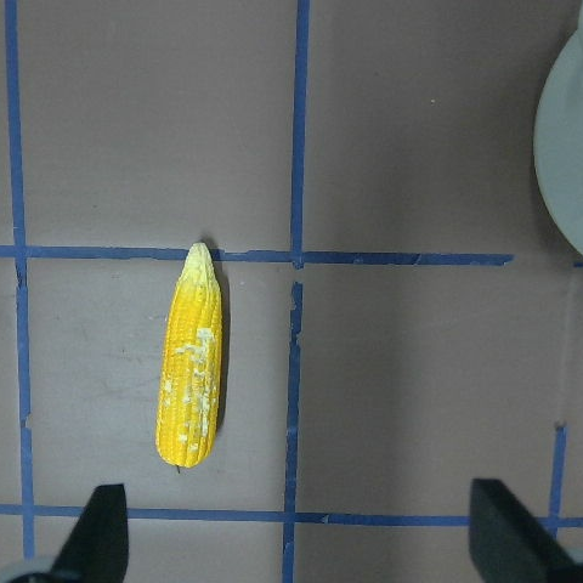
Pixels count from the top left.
Q1. How much more must the gripper move forward for its fingers to be level with the corn (millimeters)? Just the number.
A1. 286

Q2. Sighting down the gripper, is the corn within 40 mm of that line?
A2. no

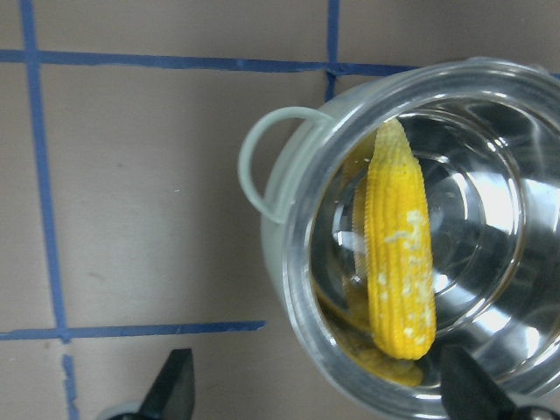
Q3. How much more must the gripper move forward for its fingers to be level with the corn at x=395, y=227 (millimeters)? Just the number.
A3. 133

Q4. Sighting down the gripper, is the corn at x=395, y=227 within 50 mm of that line?
A4. no

